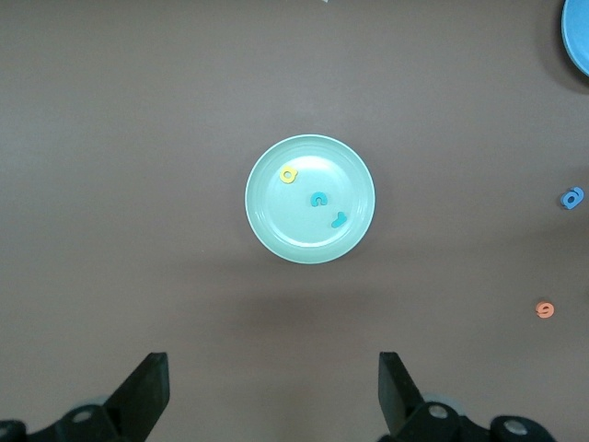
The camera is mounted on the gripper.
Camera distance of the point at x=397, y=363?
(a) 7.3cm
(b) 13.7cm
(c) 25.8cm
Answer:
(b) 13.7cm
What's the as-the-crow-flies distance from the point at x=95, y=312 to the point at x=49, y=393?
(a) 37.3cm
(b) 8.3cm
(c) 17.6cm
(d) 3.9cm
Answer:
(c) 17.6cm
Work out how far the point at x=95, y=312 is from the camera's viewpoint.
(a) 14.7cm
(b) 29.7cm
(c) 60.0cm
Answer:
(c) 60.0cm
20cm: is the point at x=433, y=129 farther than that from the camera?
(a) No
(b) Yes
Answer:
(b) Yes
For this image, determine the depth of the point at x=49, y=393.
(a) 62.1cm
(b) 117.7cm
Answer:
(a) 62.1cm
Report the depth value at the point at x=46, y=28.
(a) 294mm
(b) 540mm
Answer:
(b) 540mm
